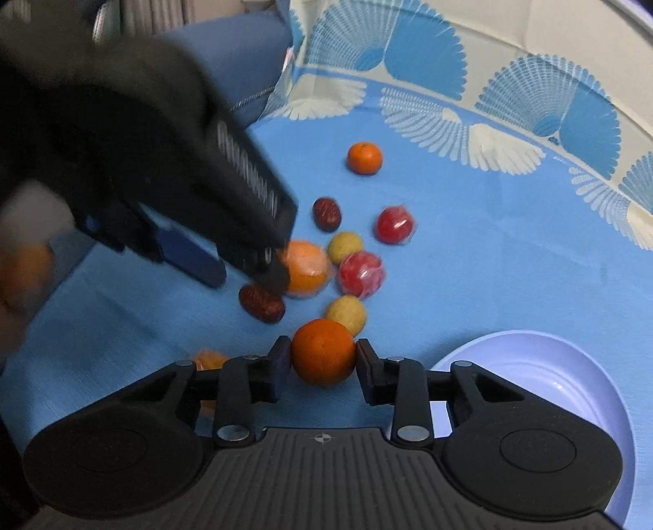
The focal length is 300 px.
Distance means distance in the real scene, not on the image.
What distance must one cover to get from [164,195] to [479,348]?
0.179m

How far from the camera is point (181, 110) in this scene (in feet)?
0.181

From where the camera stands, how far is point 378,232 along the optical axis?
250mm

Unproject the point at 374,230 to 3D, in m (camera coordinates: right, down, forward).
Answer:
(0.045, -0.036, 0.261)

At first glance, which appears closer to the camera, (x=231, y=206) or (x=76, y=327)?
(x=231, y=206)

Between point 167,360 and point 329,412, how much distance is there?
109mm

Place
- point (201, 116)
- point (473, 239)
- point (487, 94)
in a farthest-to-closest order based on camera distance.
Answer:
point (487, 94)
point (473, 239)
point (201, 116)

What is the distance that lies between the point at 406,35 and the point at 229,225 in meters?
0.472

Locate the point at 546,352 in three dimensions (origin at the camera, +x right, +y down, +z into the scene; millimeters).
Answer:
(153, 54, 163)

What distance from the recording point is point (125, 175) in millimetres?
76

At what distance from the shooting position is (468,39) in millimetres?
325

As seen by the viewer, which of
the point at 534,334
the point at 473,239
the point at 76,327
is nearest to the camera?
the point at 534,334

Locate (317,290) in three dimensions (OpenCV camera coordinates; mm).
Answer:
(-3, 12, 206)

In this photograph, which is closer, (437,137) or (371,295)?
(371,295)

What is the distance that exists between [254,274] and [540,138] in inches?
19.50

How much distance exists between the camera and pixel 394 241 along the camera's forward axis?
0.245 meters

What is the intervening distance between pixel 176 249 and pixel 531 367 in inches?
9.19

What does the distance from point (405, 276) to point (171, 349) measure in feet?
0.586

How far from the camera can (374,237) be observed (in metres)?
0.256

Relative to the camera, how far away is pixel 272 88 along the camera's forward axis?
429 millimetres

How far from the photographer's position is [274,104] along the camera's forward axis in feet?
1.460

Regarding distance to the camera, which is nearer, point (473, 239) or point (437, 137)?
point (473, 239)

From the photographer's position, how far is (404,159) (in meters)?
0.340
